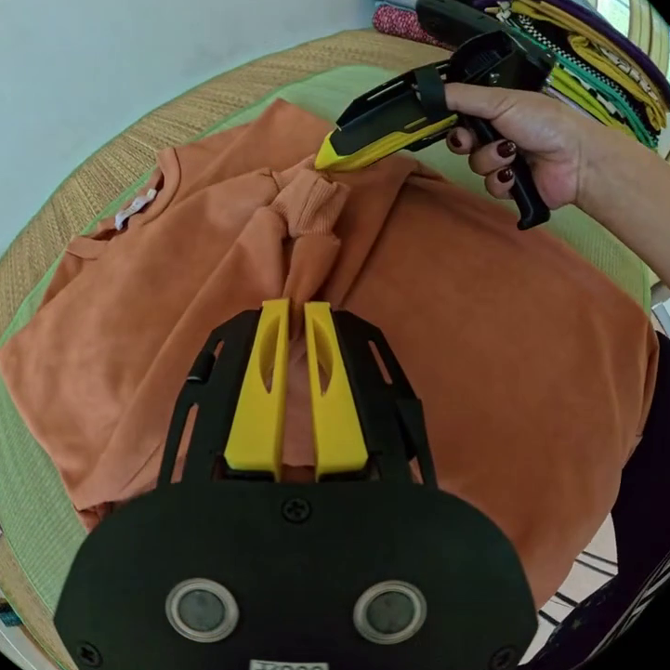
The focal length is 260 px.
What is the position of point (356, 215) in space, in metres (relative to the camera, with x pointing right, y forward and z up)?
(0.026, 0.266, 0.129)

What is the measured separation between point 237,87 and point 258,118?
1.038ft

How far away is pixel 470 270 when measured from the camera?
0.26 m

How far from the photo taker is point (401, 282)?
260mm

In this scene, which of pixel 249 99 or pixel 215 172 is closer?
pixel 215 172

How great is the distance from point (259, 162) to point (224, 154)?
64mm

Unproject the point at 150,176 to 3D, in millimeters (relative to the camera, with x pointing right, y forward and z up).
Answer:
(-328, 336, 286)

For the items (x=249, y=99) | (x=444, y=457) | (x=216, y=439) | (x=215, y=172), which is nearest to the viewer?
(x=216, y=439)

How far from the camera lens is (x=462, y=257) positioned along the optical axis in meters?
0.27

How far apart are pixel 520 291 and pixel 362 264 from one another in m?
0.18

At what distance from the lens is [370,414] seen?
7.8 centimetres

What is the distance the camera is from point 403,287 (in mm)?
258

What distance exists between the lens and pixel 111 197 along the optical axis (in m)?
0.33

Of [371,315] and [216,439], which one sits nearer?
[216,439]

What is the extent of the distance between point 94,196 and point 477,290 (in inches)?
26.68

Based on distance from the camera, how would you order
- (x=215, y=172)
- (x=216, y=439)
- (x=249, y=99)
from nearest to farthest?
(x=216, y=439) < (x=215, y=172) < (x=249, y=99)

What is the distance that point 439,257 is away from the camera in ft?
0.88

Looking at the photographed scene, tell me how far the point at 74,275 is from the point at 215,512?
44.7 centimetres

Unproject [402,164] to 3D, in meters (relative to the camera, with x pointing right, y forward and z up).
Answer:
(0.094, 0.288, 0.214)

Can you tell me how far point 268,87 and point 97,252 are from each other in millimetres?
543

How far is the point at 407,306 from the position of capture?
0.25 m

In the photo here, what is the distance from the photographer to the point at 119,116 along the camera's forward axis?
365 mm
